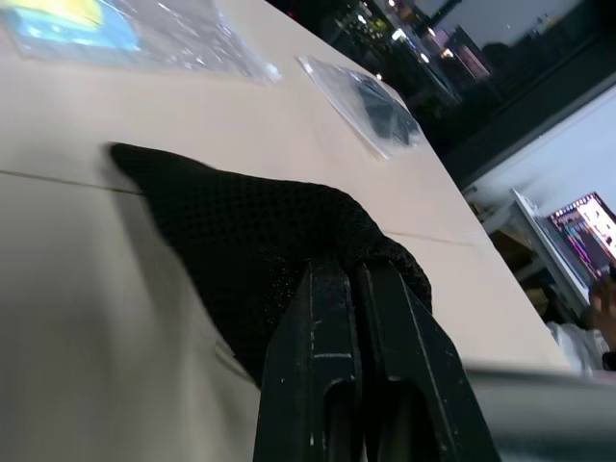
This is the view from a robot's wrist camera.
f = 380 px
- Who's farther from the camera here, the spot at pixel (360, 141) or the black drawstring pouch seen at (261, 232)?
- the spot at pixel (360, 141)
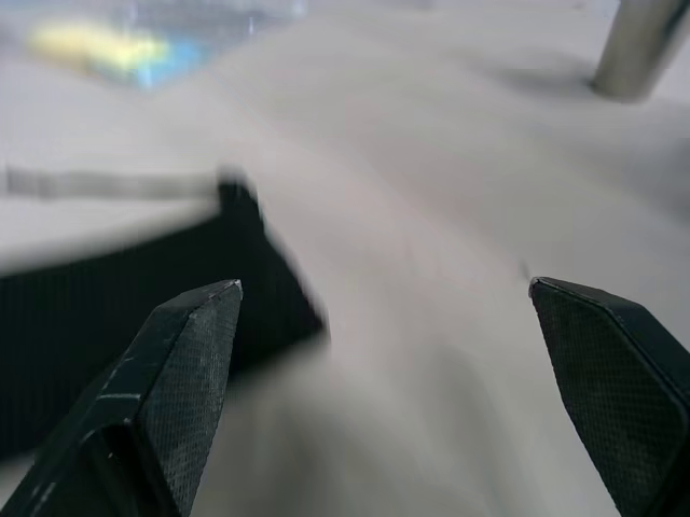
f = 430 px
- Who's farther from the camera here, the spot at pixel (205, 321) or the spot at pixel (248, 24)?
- the spot at pixel (248, 24)
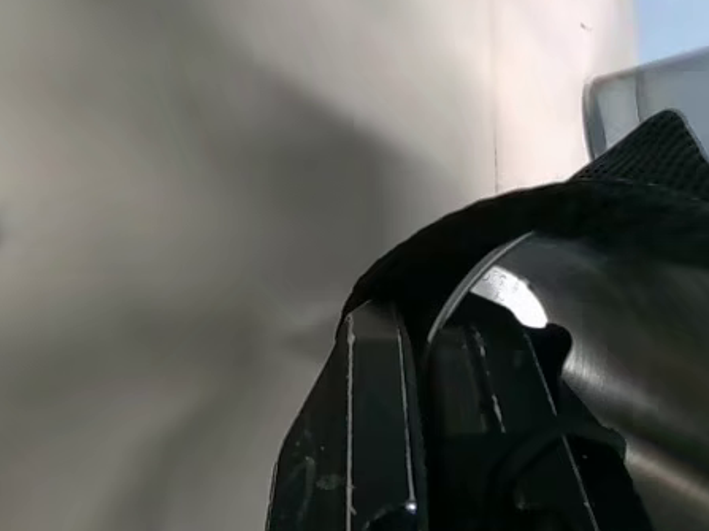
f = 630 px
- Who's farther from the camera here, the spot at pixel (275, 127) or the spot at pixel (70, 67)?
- the spot at pixel (275, 127)
